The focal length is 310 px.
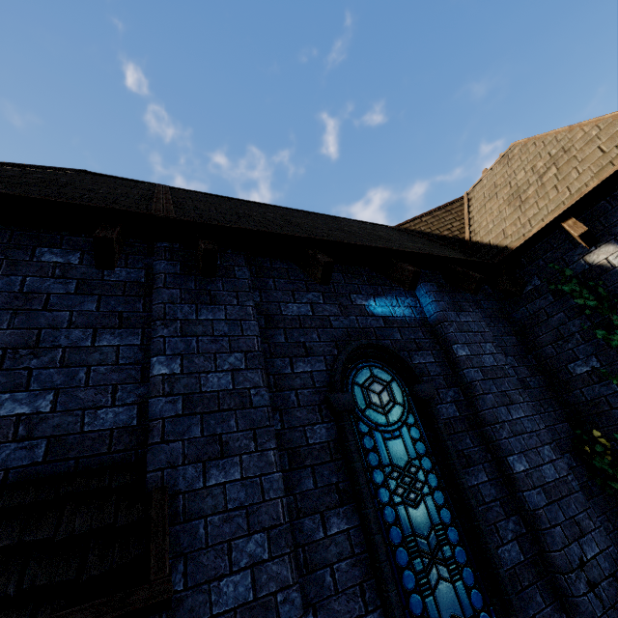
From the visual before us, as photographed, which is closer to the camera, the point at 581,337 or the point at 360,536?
the point at 360,536

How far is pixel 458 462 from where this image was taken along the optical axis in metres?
3.49

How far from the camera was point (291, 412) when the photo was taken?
317 cm

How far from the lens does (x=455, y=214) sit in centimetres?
796

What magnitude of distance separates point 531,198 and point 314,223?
3933mm

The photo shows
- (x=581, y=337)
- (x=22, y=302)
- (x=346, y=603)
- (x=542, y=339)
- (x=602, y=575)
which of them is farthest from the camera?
(x=542, y=339)

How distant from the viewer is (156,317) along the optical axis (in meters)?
2.96

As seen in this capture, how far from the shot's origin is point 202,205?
499 centimetres

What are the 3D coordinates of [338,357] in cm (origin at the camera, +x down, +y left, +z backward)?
(58, -35, -368)

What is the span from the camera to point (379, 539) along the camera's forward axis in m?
2.73

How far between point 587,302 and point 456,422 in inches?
103

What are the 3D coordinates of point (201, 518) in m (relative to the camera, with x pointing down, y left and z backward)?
(1.52, 0.79, -2.25)

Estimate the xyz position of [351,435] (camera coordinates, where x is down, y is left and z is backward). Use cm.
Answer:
(130, -44, -316)

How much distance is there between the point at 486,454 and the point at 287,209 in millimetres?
6176

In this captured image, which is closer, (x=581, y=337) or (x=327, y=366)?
(x=327, y=366)

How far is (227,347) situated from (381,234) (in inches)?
185

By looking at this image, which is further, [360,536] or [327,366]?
[327,366]

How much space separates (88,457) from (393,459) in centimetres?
283

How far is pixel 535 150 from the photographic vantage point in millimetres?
6289

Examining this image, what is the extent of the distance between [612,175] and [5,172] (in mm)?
7906

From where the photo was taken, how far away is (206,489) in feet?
7.74

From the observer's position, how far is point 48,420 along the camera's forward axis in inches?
93.9

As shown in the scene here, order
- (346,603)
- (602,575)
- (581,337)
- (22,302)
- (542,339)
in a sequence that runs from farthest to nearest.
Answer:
(542,339) > (581,337) > (602,575) > (22,302) > (346,603)
